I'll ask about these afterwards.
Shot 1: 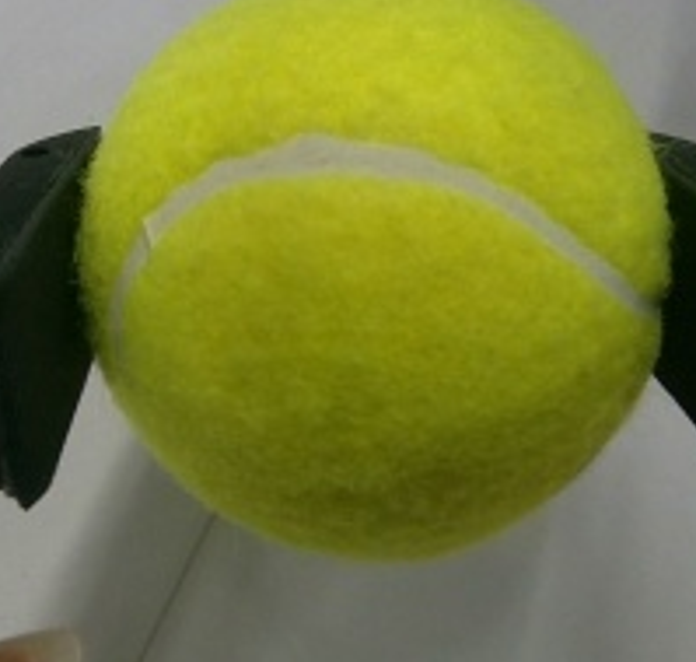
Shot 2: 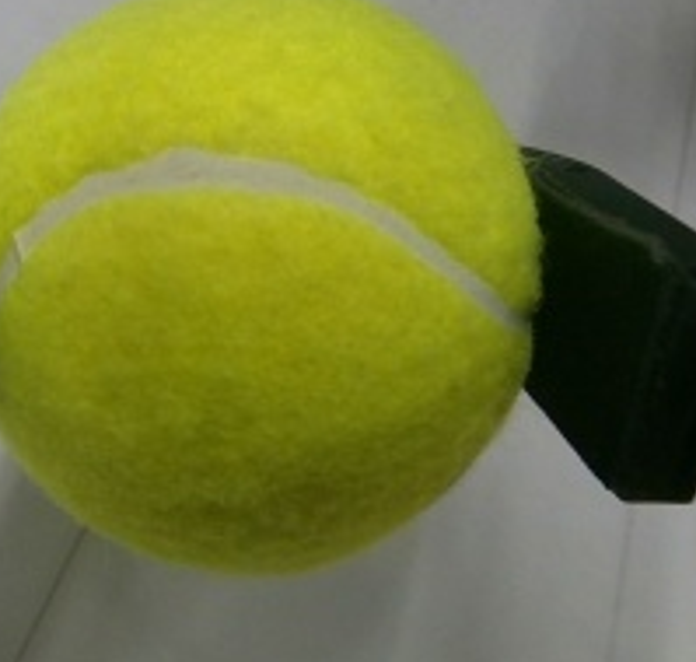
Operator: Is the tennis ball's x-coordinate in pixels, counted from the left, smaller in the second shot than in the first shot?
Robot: yes
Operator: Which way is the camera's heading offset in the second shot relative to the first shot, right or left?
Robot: right
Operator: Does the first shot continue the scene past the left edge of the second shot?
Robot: yes
